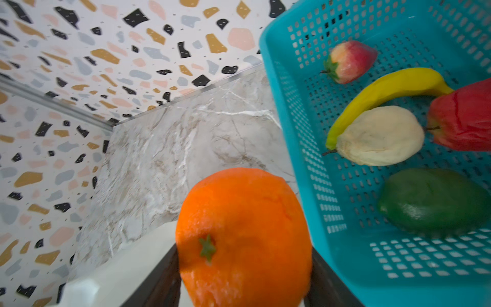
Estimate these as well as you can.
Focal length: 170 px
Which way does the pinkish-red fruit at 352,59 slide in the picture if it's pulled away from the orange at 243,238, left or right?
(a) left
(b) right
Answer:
b
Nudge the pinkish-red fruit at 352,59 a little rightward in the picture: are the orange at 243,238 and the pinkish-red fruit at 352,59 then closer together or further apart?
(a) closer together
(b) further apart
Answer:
b
